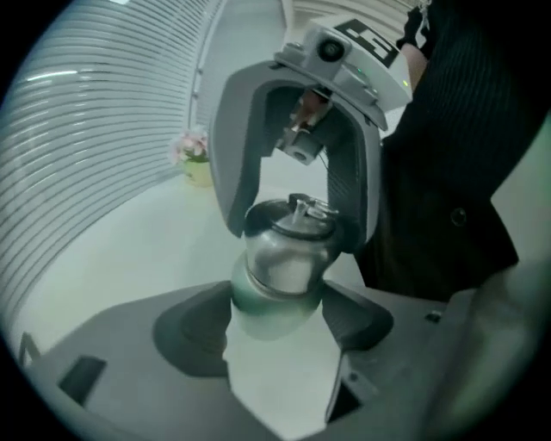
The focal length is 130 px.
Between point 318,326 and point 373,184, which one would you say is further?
point 318,326

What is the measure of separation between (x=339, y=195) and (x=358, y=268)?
22.3 centimetres

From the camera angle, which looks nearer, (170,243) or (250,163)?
(250,163)

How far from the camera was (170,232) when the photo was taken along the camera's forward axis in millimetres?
210

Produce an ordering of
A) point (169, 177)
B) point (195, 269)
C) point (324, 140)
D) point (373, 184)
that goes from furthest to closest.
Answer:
1. point (169, 177)
2. point (195, 269)
3. point (324, 140)
4. point (373, 184)

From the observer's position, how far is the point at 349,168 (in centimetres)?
9.6

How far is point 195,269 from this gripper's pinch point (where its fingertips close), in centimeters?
14.3

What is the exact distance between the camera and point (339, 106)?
0.264 ft

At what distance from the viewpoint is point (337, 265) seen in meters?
0.236

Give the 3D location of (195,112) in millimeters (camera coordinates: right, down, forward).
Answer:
(-329, -437, 385)

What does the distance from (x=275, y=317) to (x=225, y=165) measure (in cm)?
8.4

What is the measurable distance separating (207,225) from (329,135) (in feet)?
0.844

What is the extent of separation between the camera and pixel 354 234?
90 mm

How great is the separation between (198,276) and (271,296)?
0.520 ft

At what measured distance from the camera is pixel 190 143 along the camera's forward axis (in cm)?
26.7

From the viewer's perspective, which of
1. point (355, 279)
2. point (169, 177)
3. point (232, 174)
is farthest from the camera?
point (169, 177)

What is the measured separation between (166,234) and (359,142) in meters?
0.313

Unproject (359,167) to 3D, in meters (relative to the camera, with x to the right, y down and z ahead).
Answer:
(0.064, -0.041, 0.087)

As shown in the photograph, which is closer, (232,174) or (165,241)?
(232,174)

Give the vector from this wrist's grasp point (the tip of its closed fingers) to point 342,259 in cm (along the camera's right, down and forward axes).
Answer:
(13.1, 3.0, 14.0)

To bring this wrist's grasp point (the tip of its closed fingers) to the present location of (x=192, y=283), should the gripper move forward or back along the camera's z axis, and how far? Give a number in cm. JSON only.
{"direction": "forward", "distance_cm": 4.1}

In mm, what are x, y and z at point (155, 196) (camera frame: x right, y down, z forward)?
(-343, -66, 288)

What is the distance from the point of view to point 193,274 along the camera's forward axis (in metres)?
0.162

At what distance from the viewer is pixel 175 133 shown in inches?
13.98

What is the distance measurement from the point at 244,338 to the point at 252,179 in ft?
0.536

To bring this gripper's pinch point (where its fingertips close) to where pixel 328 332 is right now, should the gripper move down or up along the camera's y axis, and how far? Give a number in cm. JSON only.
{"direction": "down", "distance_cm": 9.5}

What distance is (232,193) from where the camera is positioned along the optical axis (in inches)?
2.43
